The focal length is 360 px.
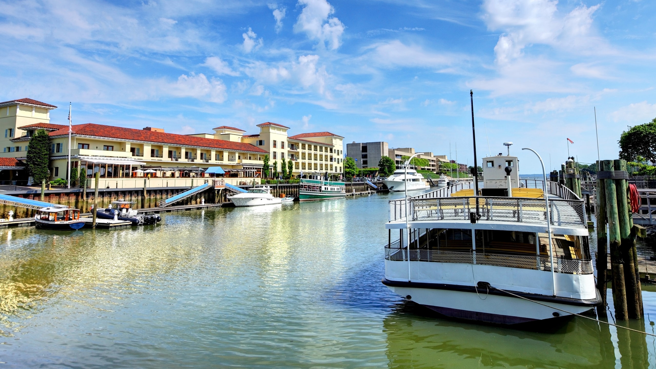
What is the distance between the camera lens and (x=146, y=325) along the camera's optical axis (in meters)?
11.4

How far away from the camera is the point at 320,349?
9.73 m

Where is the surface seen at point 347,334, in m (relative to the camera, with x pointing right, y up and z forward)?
(0.58, -4.43, 10.66)

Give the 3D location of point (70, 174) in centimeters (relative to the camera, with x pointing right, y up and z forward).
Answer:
(-3263, 125, 4556)

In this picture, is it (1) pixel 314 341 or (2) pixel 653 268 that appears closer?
(1) pixel 314 341

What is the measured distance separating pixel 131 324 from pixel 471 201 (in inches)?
497

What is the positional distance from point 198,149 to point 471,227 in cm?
6442

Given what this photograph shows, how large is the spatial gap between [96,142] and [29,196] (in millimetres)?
16539

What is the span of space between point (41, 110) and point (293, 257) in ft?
178

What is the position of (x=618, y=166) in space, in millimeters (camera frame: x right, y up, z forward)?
(9049, 555, 11219)

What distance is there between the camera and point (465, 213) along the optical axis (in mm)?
11172

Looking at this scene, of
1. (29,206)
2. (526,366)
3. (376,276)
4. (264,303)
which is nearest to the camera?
(526,366)

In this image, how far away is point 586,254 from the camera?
1096cm

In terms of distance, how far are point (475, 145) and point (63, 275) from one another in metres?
19.2

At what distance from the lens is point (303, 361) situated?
912 cm

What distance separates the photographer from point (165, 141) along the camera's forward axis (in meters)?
61.7

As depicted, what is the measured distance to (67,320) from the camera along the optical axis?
1182cm

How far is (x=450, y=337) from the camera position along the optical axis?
10.1 m

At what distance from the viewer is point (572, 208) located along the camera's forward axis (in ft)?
41.2

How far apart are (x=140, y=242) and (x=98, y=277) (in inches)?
362

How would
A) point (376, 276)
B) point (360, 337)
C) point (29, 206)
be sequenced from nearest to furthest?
point (360, 337) → point (376, 276) → point (29, 206)

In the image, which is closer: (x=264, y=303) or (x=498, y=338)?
(x=498, y=338)

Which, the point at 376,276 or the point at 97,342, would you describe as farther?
the point at 376,276
